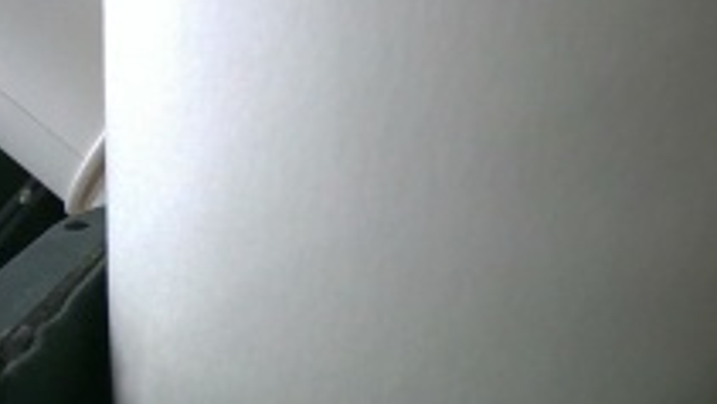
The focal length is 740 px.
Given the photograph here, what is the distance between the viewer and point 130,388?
67mm

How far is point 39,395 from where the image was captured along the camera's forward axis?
0.068 metres

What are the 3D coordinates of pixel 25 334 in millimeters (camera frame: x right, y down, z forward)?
(-30, 12, 68)

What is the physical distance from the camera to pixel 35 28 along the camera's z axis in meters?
0.224

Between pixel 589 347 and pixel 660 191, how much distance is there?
0.012 metres

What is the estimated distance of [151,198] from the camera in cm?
6.0

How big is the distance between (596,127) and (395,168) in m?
0.014

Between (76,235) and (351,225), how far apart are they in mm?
47

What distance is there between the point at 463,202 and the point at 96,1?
20.6 cm

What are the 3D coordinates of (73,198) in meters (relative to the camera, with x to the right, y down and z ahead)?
(-0.090, -0.001, 0.240)

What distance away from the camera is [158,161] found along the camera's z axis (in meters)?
0.059

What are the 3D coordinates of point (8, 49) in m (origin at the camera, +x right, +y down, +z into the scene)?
(-0.103, -0.046, 0.225)

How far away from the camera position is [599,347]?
0.169ft

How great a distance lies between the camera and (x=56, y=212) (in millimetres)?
1398

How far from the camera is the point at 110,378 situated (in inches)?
3.14

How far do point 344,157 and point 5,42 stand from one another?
0.206 meters

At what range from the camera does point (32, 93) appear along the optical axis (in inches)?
8.93
